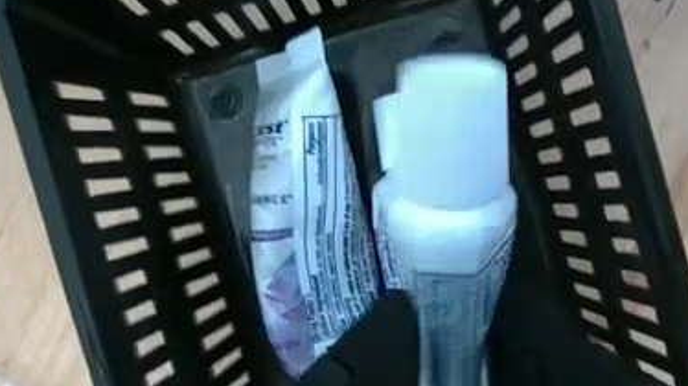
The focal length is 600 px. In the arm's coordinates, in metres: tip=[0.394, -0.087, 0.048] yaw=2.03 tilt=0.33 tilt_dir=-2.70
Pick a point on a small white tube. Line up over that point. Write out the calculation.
Small white tube: pixel (453, 291)
Spot straight below the gripper: (448, 298)
Offset right in the picture ≈ -0.001 m
Offset up in the picture ≈ 0.005 m
Picture right, in the arm's axes = (cos(yaw), sin(yaw)) = (cos(2.03), sin(2.03)) = (-0.443, 0.896)
Picture up, in the arm's axes = (-sin(yaw), cos(yaw)) = (-0.896, -0.443)
Move = offset right * picture right + offset up * picture up = -0.001 * (-0.443, 0.896) + 0.005 * (-0.896, -0.443) = (-0.004, -0.003) m
Target = tip + move = (0.394, -0.087) + (-0.004, -0.003) = (0.390, -0.090) m
Distance to move = sqrt((-0.004)^2 + (-0.003)^2) = 0.005 m
Lined up before the move (within 0.02 m)? 0.005 < 0.02, so yes
